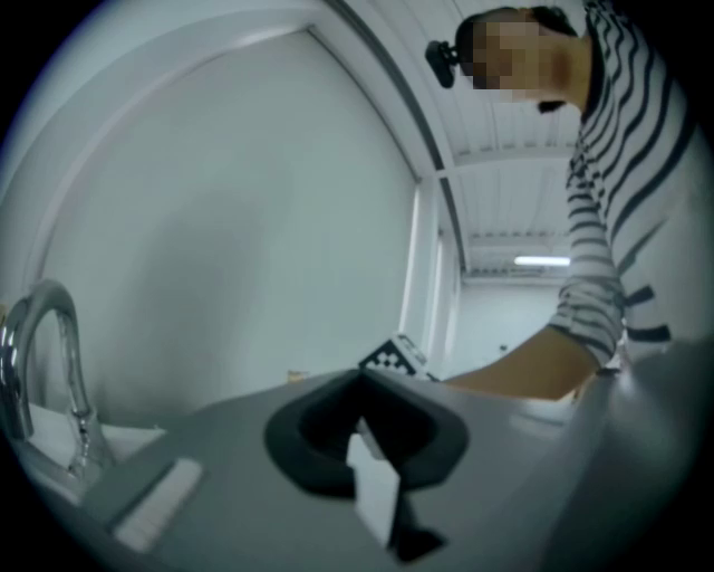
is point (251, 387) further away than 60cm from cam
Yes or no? no
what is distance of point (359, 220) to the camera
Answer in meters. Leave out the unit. 0.759
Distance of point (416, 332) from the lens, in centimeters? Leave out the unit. 111.4
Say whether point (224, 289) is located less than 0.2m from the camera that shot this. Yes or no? no
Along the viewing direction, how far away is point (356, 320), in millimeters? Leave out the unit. 754
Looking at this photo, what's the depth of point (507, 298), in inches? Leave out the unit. 125.9
